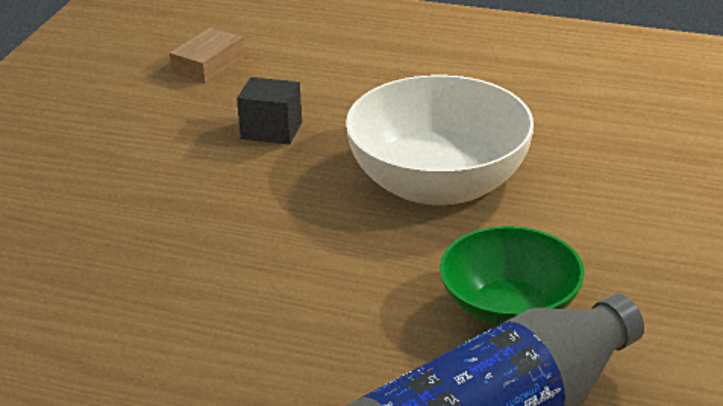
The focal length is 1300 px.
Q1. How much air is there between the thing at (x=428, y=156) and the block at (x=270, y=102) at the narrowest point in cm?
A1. 5

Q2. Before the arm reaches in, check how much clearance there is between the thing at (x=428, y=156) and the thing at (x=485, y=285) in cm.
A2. 5

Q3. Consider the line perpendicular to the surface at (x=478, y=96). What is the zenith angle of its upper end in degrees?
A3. 77

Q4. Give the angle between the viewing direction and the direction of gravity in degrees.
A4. 55

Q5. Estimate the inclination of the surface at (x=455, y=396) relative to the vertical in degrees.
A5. 65

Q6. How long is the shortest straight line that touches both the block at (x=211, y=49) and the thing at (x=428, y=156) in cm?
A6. 16

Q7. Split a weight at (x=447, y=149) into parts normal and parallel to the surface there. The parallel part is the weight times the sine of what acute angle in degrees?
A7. 0

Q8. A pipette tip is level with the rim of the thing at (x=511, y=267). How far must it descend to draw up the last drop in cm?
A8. 3

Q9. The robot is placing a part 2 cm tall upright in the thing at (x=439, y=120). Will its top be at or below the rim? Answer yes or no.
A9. yes

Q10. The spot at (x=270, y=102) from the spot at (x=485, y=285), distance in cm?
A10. 23

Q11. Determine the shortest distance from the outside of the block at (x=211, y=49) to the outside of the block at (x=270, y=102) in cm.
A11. 7

